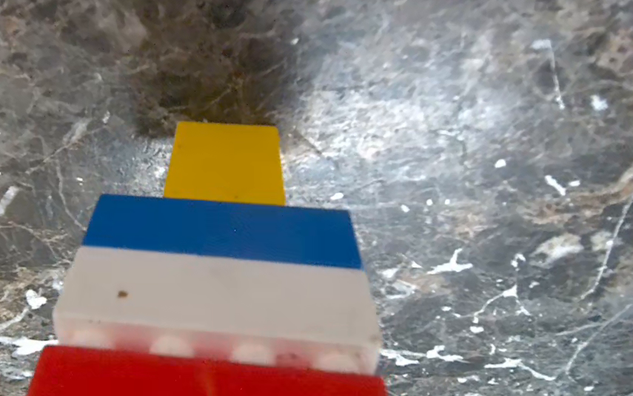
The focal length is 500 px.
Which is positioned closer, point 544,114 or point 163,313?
point 163,313

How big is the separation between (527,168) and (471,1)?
5.8cm

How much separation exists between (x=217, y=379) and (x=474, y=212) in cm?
12.4

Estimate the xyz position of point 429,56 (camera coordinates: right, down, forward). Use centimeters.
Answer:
(3.0, -3.8, 15.3)

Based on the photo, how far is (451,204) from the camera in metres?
0.184

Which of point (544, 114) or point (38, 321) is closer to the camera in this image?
point (544, 114)

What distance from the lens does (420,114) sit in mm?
163

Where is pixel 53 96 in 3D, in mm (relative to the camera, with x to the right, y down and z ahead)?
(-82, -30, 141)

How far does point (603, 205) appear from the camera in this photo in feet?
0.630

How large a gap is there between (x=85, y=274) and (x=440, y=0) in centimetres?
11.3

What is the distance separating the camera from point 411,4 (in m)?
0.143

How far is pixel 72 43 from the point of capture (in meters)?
0.133

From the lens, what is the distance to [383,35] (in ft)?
0.482

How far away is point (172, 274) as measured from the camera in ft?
0.330

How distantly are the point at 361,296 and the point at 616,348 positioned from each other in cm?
17.3

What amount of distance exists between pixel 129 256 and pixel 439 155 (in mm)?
107

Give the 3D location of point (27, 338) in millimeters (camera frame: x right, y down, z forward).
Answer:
(-128, 59, 200)

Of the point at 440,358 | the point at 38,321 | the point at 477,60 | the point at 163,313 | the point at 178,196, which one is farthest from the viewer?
the point at 440,358

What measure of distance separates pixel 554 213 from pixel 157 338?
14.8 centimetres

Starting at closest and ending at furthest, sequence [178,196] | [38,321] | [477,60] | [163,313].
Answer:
[163,313] → [178,196] → [477,60] → [38,321]

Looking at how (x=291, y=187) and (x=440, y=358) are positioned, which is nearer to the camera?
(x=291, y=187)

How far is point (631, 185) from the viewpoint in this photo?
0.618 feet

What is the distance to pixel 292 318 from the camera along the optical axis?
9.9 centimetres
